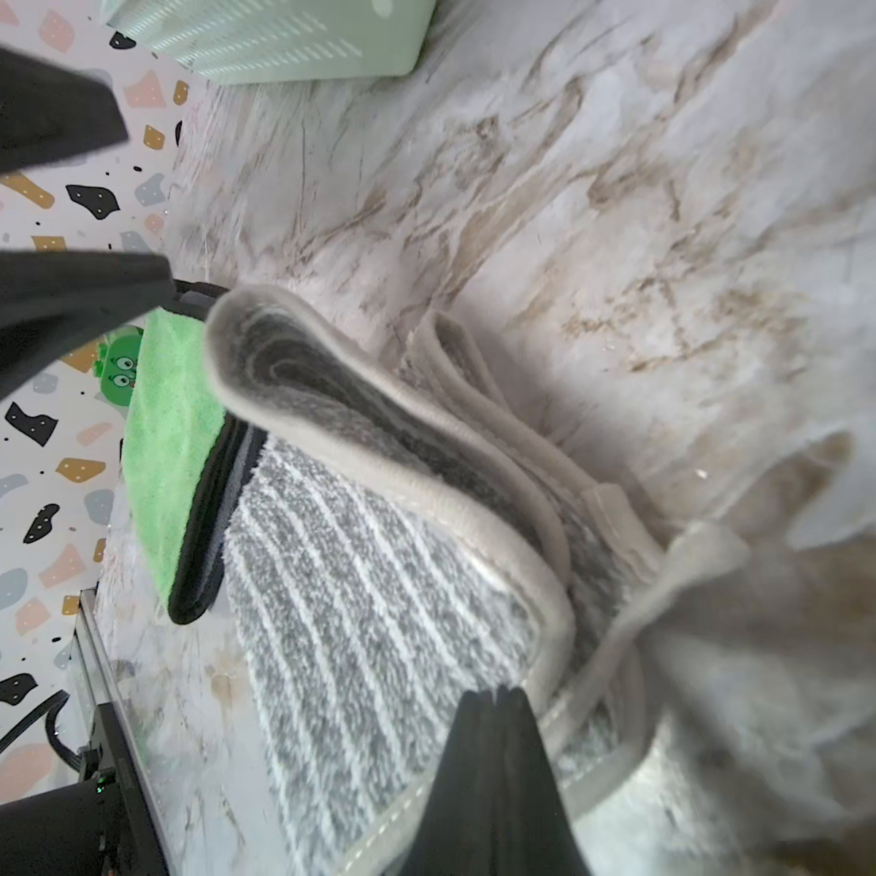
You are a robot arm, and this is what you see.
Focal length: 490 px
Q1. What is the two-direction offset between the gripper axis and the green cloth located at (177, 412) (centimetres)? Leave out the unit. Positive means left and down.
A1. [20.0, 3.7]

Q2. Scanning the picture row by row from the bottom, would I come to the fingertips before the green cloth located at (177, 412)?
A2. yes

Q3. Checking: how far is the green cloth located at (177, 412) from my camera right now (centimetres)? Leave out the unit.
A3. 30.6

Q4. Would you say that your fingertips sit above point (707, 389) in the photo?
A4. no

